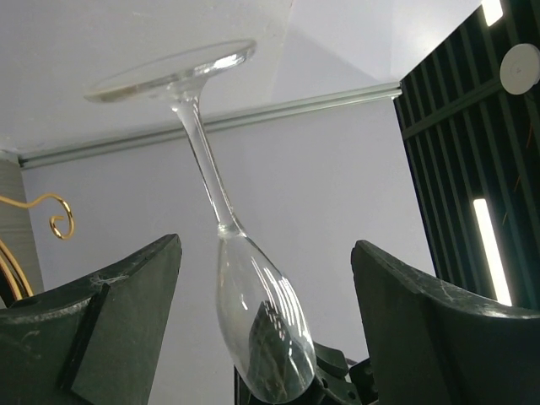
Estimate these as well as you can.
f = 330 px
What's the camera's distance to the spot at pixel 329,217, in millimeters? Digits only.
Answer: 847
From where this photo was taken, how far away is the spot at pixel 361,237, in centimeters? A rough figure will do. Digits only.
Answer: 85
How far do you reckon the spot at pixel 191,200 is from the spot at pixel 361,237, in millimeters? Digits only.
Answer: 442
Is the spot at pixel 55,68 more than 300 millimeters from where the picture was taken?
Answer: yes
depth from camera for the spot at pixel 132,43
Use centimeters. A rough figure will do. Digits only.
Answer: 44
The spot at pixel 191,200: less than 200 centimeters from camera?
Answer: yes
